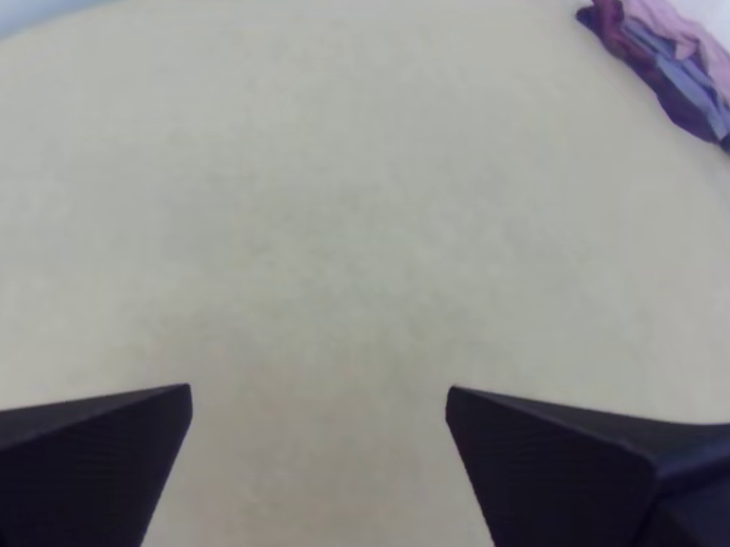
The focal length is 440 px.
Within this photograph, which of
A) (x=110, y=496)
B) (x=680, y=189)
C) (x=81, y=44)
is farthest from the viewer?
(x=680, y=189)

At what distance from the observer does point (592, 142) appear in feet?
1.214

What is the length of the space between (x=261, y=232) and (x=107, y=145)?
0.403ft

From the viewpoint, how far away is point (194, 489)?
16.5 centimetres

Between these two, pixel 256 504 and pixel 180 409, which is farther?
pixel 256 504

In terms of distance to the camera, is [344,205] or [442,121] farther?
[442,121]

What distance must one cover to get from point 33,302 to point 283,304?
0.137 m

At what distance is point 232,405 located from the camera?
18.7cm

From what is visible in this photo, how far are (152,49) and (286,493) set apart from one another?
332mm

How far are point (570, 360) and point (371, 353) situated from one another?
13.1 centimetres

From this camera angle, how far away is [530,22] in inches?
18.88

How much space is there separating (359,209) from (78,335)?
0.564 feet

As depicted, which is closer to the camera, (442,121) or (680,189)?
(442,121)

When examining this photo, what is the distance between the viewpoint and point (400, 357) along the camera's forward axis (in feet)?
0.723

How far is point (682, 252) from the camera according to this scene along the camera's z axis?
341 mm

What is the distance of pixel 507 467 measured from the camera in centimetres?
8.0

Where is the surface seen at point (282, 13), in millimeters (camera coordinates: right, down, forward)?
(-70, -243, 346)

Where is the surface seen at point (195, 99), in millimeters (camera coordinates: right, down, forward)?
(-115, -123, 269)

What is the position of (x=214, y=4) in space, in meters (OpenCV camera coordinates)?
(-0.133, -0.256, 0.334)

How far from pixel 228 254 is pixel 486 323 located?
149 mm

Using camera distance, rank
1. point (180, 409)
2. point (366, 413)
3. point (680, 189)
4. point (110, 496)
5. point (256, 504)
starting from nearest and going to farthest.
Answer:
point (110, 496) < point (180, 409) < point (256, 504) < point (366, 413) < point (680, 189)

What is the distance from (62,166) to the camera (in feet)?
0.722

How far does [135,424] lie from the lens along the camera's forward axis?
0.073 meters
